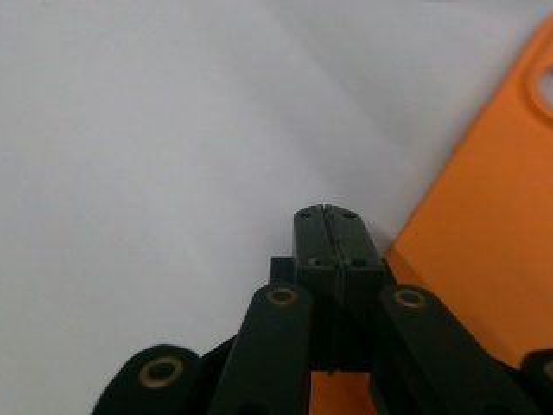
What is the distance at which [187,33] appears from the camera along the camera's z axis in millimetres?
136

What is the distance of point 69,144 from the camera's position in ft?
0.425

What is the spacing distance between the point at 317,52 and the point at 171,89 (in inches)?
2.05

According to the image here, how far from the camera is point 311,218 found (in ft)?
0.297

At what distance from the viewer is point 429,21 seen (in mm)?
130

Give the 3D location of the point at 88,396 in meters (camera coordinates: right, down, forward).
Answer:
(-0.054, 0.055, 0.109)

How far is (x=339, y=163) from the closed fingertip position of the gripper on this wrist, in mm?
24

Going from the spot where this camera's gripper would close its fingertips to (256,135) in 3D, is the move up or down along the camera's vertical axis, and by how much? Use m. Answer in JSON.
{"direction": "up", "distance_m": 0.030}

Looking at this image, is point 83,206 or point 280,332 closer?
point 280,332

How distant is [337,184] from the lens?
0.119 meters

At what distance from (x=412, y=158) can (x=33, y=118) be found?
0.130 metres

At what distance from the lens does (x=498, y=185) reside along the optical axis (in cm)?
11.2

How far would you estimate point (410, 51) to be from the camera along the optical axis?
0.418 ft

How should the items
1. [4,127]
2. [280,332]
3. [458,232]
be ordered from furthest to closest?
1. [4,127]
2. [458,232]
3. [280,332]

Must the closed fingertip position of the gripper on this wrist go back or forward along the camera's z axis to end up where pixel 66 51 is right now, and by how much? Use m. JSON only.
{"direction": "forward", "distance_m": 0.027}

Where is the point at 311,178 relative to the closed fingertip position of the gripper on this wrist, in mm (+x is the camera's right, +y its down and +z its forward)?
(0, -16, 8)

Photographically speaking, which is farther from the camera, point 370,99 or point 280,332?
point 370,99

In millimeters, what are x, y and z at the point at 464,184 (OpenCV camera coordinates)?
(58, -7, 114)

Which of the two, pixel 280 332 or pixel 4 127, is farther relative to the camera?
pixel 4 127

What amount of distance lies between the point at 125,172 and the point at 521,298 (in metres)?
0.124

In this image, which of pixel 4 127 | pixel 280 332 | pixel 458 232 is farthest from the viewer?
pixel 4 127

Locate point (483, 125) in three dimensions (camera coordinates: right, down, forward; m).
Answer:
(0.065, -0.026, 0.115)

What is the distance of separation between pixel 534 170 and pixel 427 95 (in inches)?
1.58

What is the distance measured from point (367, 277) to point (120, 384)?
4.6cm

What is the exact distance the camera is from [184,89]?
13.1cm

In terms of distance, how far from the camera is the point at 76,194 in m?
0.125

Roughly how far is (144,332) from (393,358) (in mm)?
78
